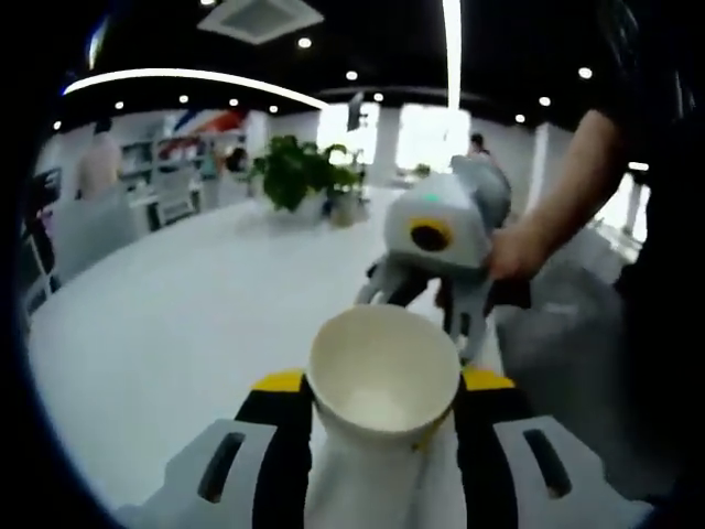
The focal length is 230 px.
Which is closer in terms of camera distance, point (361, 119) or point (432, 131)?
point (361, 119)

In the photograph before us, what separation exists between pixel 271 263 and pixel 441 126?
16.869ft

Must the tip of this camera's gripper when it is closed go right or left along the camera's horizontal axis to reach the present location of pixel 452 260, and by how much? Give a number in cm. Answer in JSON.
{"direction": "right", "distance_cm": 5.2}

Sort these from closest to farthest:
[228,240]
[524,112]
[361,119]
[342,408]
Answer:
[342,408]
[228,240]
[361,119]
[524,112]

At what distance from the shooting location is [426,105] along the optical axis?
13.538 ft

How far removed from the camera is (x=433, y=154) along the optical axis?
14.826 feet

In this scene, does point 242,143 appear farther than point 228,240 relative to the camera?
Yes

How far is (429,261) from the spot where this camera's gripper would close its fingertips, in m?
0.08

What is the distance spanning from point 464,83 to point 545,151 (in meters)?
2.07

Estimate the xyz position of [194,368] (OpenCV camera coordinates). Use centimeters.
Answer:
(-22.7, 12.2, 20.8)

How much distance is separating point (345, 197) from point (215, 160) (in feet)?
16.30

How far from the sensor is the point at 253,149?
4.76 meters

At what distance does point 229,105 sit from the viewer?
3651 mm

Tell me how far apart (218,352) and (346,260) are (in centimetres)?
34.0

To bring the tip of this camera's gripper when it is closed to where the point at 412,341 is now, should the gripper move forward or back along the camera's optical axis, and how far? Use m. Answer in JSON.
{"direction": "back", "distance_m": 0.021}

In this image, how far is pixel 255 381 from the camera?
218 millimetres

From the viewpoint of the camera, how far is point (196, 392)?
0.590ft

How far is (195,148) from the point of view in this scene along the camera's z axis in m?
3.26

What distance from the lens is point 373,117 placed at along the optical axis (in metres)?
4.53

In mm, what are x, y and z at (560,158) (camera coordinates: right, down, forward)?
(3708, -2272, 3229)

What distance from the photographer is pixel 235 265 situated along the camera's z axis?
457 millimetres

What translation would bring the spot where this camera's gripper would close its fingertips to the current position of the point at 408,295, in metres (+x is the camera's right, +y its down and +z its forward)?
(0.028, -0.030, 0.062)

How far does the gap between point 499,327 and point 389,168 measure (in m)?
5.13

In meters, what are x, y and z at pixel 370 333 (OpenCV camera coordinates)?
(-0.003, 0.029, 0.106)

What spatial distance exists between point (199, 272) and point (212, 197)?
2.74m

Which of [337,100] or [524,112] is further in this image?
[337,100]

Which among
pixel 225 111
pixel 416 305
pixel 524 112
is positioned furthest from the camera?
pixel 225 111
